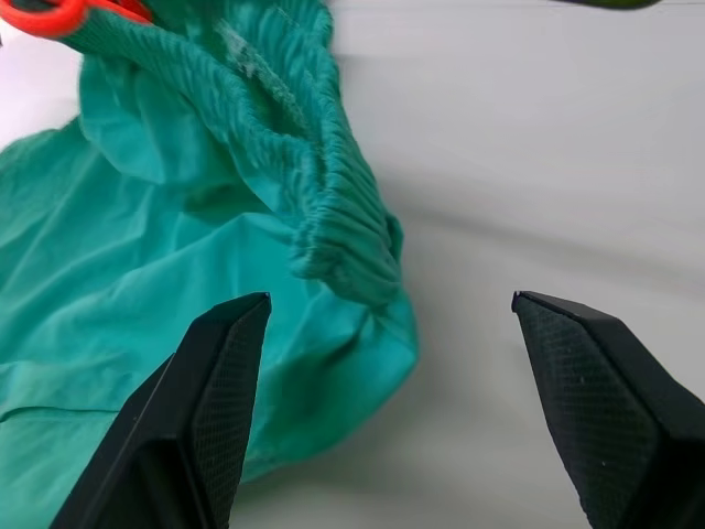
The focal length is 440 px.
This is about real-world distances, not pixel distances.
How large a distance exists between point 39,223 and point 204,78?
0.440ft

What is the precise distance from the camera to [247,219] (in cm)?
16.8

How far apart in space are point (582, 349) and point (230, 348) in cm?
6.1

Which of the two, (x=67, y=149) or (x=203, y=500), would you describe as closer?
(x=203, y=500)

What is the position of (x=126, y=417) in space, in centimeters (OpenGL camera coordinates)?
(-3.2, -2.2, -6.2)

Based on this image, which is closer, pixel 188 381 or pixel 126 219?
pixel 188 381

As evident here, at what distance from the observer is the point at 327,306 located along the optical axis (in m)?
0.122

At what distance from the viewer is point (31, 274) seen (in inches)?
7.71

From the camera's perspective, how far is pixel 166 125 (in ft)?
0.559

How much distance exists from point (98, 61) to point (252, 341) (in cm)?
16.0

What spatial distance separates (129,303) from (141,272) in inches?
0.55

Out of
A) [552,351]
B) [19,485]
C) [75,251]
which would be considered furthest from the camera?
[75,251]

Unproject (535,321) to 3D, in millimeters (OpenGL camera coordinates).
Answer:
(41, -12, -93)

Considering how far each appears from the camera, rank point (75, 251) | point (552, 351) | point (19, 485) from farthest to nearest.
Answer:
1. point (75, 251)
2. point (19, 485)
3. point (552, 351)

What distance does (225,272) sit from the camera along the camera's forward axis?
16.5 cm

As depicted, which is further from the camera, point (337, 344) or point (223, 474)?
point (337, 344)

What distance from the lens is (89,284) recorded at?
0.621 ft

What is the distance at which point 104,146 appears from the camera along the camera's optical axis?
18.3 centimetres

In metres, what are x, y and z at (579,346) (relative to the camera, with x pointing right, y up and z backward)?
(0.040, -0.014, -0.075)

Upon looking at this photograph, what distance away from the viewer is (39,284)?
19.2 centimetres

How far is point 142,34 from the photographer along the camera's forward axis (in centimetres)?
14.7

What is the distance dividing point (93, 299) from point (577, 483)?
0.588 ft

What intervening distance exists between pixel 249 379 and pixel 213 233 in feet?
0.338
